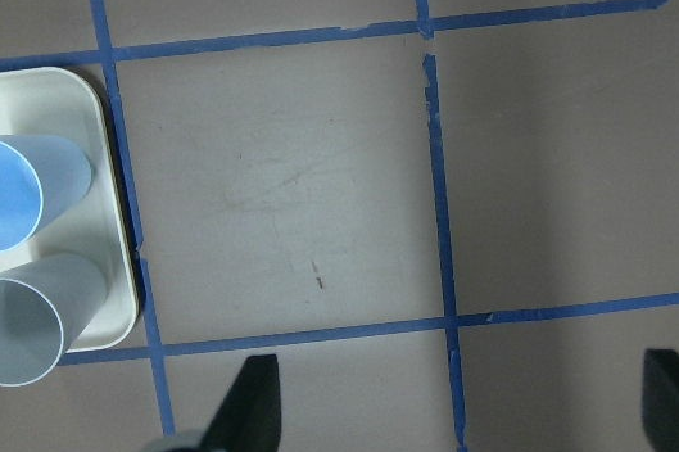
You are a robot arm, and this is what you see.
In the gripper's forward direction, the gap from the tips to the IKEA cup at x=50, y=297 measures 22.4 cm.
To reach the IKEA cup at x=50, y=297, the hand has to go left.
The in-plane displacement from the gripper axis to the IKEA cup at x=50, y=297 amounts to 25.3 cm left and 6.5 cm down.
